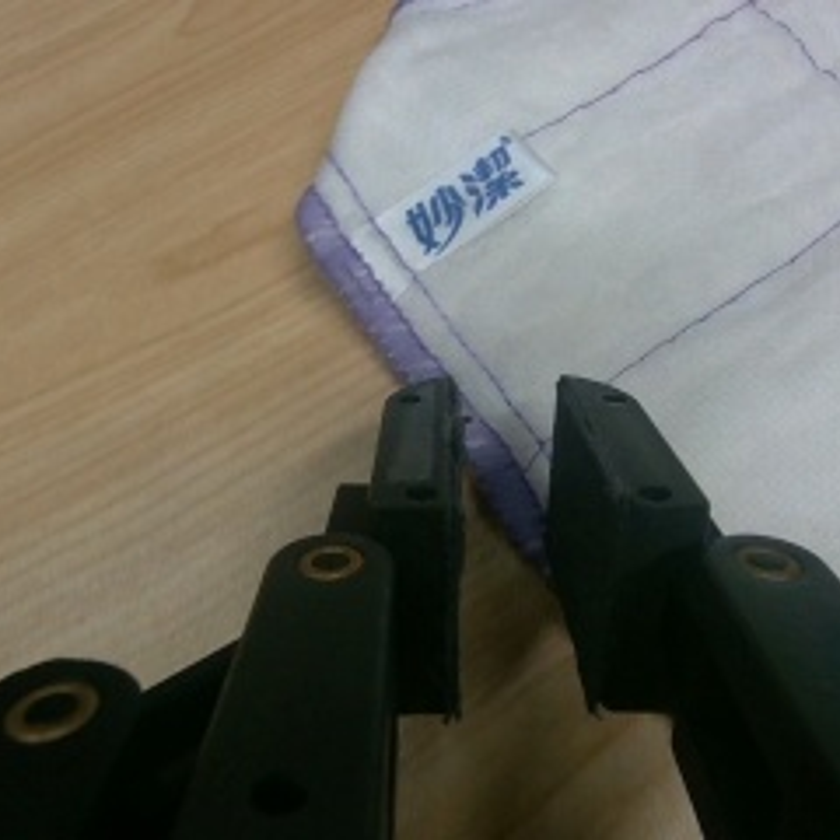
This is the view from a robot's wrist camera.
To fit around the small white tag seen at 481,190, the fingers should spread 1.2 centimeters.
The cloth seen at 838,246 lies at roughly 12.5 centimeters from the camera.
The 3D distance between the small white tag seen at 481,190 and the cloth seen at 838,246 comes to 6.0 centimeters.
